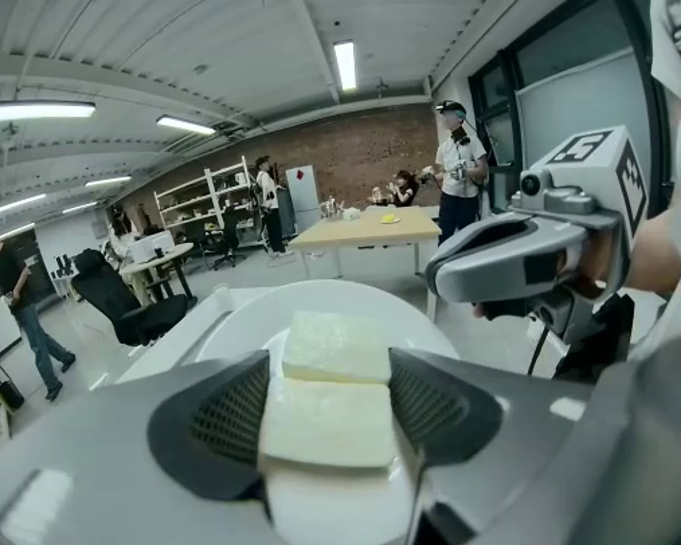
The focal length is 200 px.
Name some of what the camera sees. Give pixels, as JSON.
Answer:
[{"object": "food", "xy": [336, 349]}]

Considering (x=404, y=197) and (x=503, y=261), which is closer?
(x=503, y=261)

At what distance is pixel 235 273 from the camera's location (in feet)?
9.976

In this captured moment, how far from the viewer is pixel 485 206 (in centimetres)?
156.5

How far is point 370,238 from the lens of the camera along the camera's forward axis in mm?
1236

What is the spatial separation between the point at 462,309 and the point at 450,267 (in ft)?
5.612

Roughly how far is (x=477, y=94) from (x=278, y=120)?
3.479 meters

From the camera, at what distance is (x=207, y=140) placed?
120.51 inches

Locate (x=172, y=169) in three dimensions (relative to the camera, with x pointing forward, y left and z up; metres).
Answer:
(3.881, 4.348, 2.601)

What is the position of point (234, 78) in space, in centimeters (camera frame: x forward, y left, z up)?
(177.3, 138.4, 254.4)

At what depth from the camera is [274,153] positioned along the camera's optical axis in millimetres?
3714

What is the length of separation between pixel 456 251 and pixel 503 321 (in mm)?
1670

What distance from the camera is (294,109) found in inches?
128.27

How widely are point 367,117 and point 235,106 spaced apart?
2477mm

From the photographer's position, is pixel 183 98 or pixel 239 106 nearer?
pixel 183 98

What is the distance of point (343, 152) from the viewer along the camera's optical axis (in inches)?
143.51

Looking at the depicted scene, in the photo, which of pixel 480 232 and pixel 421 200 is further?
pixel 421 200

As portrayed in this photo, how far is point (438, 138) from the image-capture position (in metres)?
3.361
